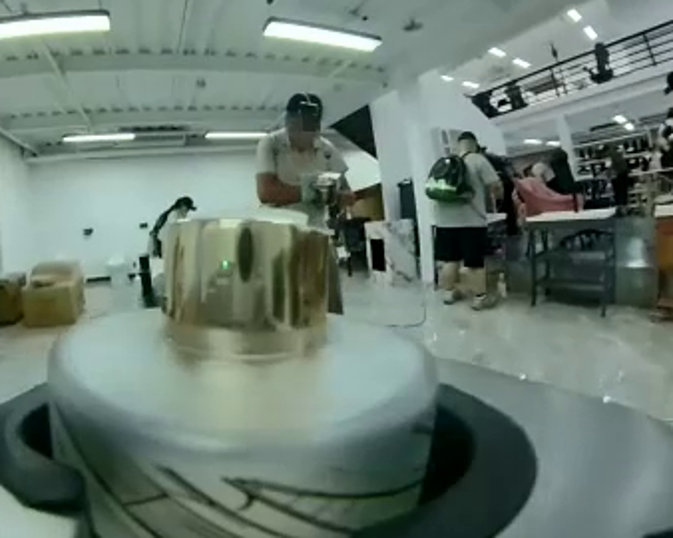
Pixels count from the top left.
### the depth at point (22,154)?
3.04 m

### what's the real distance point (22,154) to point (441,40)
6.72 m

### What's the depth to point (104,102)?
2.85 m

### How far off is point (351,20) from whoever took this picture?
2.40 m

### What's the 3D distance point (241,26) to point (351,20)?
1.10 m

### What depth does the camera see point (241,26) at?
2.14 m

